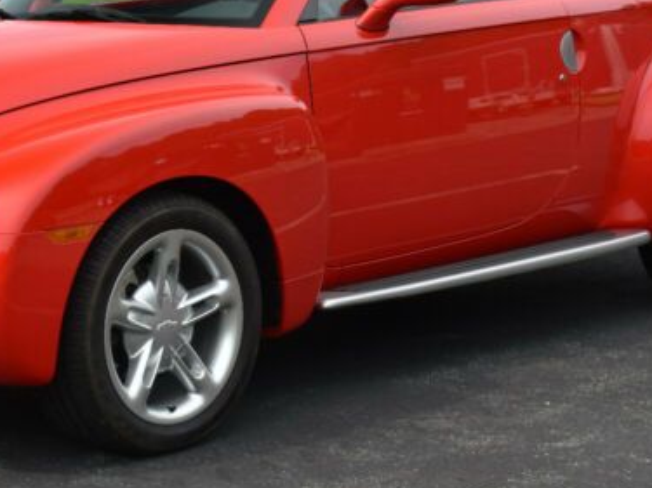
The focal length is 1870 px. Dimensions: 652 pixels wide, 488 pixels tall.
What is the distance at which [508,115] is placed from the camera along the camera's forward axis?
21.0 ft

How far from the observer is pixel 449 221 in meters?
6.23

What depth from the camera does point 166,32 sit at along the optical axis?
567cm

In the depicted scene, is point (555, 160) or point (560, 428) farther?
point (555, 160)

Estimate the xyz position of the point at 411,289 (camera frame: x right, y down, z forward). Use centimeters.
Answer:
(27, 14, 594)

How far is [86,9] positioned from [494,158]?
1.46m

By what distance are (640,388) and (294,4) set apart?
167 centimetres

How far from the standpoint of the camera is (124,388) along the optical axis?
5166 millimetres

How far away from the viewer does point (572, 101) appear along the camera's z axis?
21.8ft

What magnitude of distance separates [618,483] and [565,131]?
191 cm

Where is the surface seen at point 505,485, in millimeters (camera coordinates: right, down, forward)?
(472, 638, 4997)

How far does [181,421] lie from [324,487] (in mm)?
512

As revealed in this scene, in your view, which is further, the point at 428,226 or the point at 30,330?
the point at 428,226

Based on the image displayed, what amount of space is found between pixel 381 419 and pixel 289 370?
742 mm

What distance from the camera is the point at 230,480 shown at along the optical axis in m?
5.06

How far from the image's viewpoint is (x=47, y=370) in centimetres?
496

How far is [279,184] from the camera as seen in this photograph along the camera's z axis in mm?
5482

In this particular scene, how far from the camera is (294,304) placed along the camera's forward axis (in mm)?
5625

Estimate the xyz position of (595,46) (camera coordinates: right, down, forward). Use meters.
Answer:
(0.97, -0.71, 6.76)

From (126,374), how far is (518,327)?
223 cm

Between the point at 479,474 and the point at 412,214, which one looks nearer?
the point at 479,474
